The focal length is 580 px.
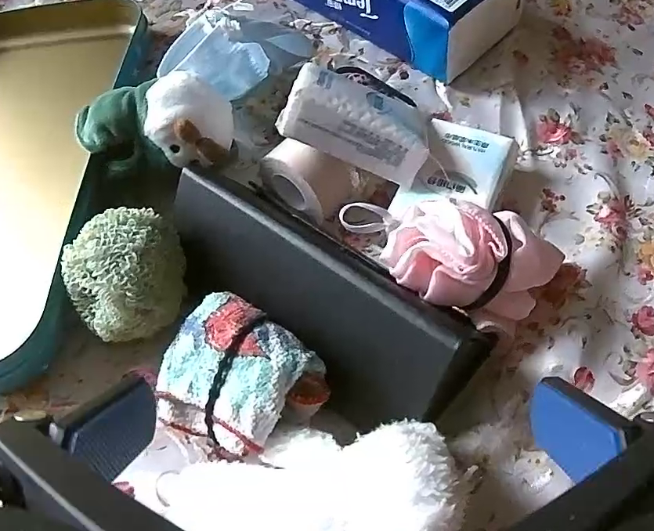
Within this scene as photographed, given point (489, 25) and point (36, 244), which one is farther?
point (489, 25)

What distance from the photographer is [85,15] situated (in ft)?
1.312

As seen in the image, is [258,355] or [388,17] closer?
[258,355]

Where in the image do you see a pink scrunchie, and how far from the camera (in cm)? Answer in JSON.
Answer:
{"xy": [460, 256], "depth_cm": 22.8}

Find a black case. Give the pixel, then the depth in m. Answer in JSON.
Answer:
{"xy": [327, 295], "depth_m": 0.244}

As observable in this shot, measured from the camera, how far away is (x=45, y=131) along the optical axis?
354 millimetres

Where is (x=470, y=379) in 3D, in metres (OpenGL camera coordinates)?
(0.062, -0.050, -0.247)

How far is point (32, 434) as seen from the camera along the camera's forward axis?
0.270 feet

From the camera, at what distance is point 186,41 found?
342 mm

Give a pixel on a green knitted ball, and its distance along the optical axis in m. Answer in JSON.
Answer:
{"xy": [123, 283], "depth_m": 0.247}

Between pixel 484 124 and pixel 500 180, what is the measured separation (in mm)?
65

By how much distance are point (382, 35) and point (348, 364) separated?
0.780 ft

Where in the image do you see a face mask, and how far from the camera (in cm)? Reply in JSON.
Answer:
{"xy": [233, 56], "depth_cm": 31.0}

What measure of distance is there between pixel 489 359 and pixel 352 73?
0.188 m

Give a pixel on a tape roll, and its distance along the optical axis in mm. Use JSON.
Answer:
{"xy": [295, 178], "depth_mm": 300}

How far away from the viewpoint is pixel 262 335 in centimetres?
23.1

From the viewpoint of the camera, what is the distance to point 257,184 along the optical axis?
12.91 inches

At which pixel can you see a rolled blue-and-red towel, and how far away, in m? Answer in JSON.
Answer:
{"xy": [233, 366], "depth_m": 0.223}

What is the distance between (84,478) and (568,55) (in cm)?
40.8

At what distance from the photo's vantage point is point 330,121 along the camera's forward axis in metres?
0.278

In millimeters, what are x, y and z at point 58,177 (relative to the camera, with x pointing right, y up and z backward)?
(-166, 53, -331)

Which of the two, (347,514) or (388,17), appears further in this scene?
(388,17)

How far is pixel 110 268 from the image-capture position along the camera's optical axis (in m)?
0.248
